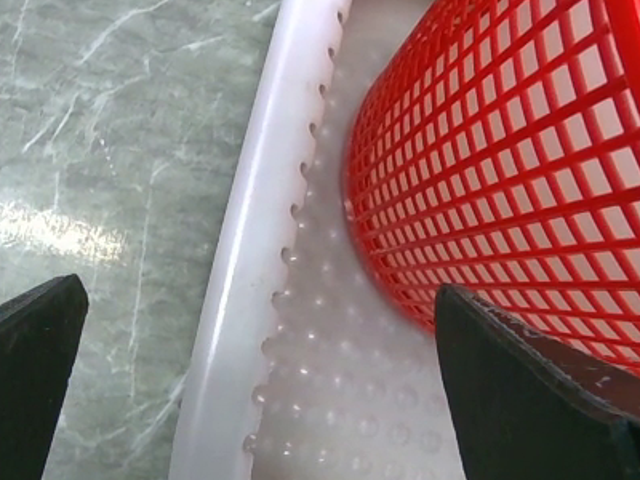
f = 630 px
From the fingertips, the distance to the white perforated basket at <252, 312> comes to 0.9cm.
